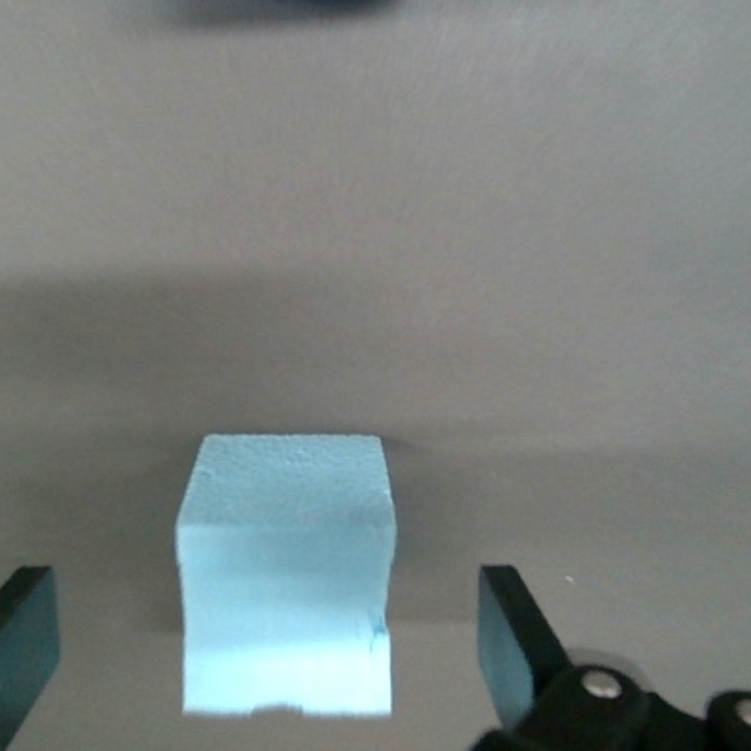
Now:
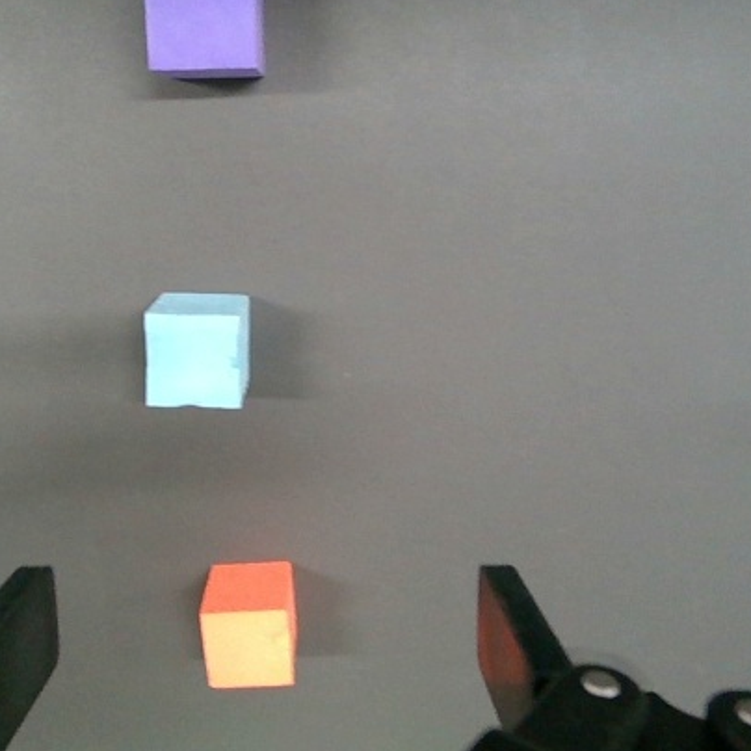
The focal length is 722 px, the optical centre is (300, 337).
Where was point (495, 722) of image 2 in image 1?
on the gripper
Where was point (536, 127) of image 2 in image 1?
out of view
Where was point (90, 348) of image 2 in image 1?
[69, 535]
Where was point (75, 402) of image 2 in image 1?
hidden
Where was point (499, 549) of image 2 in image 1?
out of view
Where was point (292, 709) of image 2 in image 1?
out of view
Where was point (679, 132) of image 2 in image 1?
out of view
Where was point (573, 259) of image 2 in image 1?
out of view
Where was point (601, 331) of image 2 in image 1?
out of view
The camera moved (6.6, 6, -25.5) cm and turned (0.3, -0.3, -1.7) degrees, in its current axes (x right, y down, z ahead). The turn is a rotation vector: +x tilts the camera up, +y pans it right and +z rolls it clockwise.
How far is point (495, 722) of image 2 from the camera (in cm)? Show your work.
Same point in image 1: it moves with the camera, so can't triangulate
Estimated depth ≈ 57.6 cm
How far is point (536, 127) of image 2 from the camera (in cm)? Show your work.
Same point in image 1: out of view, so can't triangulate
Estimated depth ≈ 46.1 cm
